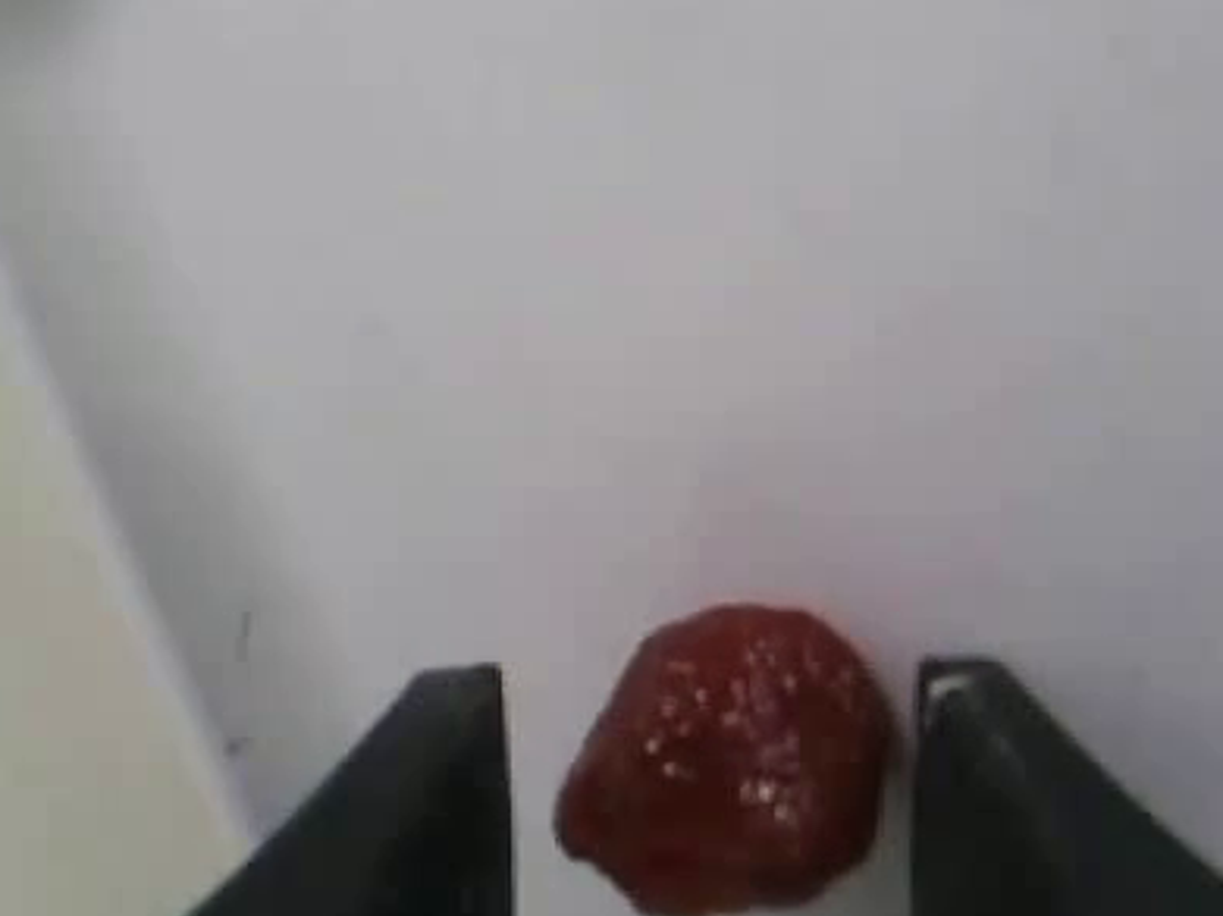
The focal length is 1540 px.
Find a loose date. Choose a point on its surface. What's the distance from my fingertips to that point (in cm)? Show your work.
Where the fingertips would meet: at (715, 777), depth ~ 12.0 cm
Loose date: at (729, 760), depth ~ 12.2 cm
Forward = object depth - fingertip depth = 12.2 - 12.0 = 0.2 cm
Right of the fingertips ~ 0.1 cm
Down from the fingertips ~ -0.1 cm
Total distance = sqrt(forward**2 + right**2 + down**2) = sqrt(0.2**2 + 0.1**2 + (-0.1)**2) = 0.2 cm
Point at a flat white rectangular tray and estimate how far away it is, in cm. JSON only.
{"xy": [481, 155], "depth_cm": 13.0}
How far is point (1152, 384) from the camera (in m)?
0.109
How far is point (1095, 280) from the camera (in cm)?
10.8
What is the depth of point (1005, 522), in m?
0.117
